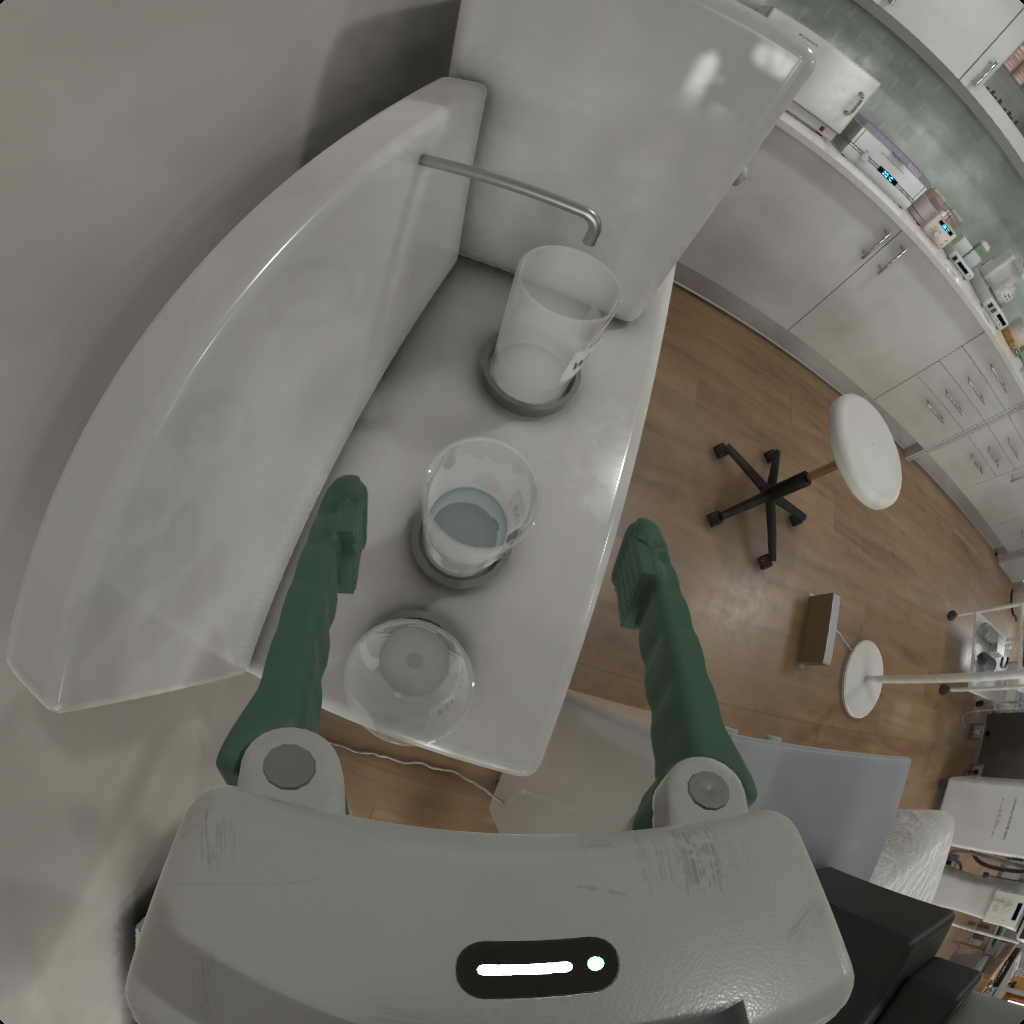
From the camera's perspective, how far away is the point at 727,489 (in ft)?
4.560

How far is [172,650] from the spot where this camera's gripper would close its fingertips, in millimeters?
207

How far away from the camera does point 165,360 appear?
141 mm

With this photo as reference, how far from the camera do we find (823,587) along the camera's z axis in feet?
4.558

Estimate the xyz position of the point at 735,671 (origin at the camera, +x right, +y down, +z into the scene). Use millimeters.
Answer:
(730, 521, 1226)

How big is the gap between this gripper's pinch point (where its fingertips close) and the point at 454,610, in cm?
22.8

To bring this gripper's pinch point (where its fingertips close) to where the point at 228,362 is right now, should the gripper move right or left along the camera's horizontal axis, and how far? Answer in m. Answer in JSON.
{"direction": "left", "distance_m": 0.129}

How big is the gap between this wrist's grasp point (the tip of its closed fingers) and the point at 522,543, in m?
0.239

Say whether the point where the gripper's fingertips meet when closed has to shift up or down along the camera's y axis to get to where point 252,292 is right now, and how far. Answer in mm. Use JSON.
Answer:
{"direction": "up", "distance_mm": 113}

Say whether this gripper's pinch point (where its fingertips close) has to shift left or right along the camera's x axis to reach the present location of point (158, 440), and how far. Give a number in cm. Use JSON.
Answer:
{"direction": "left", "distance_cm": 14.3}

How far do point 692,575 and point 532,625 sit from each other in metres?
1.042

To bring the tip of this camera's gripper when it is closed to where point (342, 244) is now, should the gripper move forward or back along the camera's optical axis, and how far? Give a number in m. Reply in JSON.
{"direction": "forward", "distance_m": 0.040}

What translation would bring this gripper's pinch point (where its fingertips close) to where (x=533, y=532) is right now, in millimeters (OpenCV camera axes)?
(27, 11, 242)

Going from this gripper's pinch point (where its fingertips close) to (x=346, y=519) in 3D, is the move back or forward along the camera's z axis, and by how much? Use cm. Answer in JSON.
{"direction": "back", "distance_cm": 3.8}

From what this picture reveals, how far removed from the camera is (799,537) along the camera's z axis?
1417 millimetres

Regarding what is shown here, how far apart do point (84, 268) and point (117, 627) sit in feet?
0.667

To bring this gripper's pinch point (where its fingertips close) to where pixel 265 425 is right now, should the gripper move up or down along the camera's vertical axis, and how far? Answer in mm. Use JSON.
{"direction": "up", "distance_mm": 61}

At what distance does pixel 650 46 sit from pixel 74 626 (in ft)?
1.658

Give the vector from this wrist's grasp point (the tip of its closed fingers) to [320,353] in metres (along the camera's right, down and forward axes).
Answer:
(-0.124, -0.117, 0.087)

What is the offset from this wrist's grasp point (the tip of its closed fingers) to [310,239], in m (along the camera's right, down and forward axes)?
(-0.101, -0.154, 0.006)
